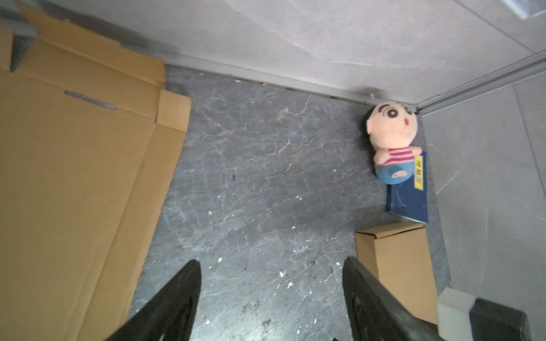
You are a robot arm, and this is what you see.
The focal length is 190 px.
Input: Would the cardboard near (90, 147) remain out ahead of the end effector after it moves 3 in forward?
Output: Yes
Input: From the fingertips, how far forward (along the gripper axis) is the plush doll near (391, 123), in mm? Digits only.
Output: 322
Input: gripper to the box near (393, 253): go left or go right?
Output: right
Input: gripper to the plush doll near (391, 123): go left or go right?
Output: right
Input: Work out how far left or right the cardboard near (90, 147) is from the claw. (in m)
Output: left 0.240
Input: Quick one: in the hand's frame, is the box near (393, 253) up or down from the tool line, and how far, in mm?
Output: down 235
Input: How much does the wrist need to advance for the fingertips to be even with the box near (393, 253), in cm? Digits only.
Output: 19.8
